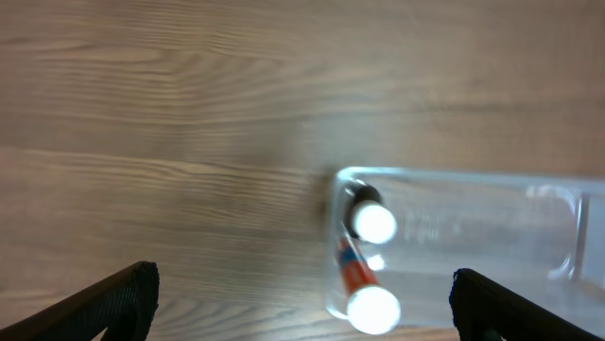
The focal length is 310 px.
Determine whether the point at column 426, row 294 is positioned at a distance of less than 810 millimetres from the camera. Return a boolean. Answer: true
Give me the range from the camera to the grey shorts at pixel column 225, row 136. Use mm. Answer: I don't see any grey shorts in this image.
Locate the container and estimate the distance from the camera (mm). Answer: column 454, row 175, 355 millimetres
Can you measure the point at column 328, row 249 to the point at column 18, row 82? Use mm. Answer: about 393 millimetres
